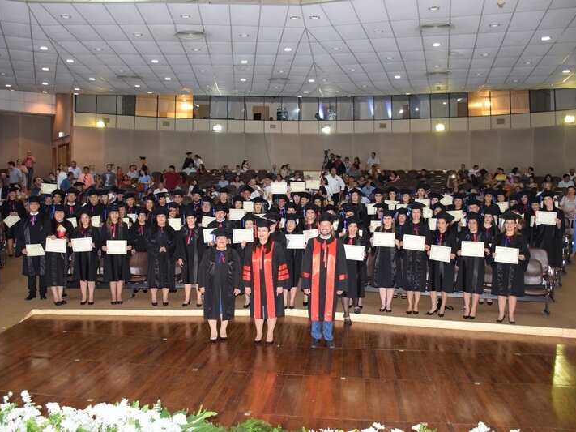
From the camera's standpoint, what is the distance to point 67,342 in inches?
347

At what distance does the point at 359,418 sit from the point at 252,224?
15.9ft

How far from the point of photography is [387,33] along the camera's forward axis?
15.9 meters

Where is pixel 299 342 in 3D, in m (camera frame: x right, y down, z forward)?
(0.17, 1.94, 9.00)

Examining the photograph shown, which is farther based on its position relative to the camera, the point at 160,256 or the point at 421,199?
the point at 421,199

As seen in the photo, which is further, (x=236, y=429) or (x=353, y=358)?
(x=353, y=358)

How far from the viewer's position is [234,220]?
1217 centimetres

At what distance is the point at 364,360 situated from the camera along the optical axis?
8.13 metres

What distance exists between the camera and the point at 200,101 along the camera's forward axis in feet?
99.1

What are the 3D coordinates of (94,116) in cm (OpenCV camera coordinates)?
(-944, -486, 2844)

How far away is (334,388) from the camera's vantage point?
7.06m

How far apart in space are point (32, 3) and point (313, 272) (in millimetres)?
9854

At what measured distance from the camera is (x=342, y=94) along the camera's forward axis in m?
26.8

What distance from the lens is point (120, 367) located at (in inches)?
304

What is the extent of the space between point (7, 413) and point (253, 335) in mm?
6576

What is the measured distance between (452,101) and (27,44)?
19852 millimetres

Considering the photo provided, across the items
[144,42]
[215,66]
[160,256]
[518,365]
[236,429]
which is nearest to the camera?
[236,429]

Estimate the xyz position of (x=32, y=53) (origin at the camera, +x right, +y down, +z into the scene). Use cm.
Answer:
(-795, -505, 1814)

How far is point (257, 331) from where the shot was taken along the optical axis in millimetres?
8969

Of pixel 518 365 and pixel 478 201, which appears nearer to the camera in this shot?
pixel 518 365

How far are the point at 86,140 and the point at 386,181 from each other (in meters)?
14.6

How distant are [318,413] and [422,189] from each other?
29.3 feet

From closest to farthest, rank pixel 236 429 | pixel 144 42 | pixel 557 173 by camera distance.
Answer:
pixel 236 429
pixel 144 42
pixel 557 173
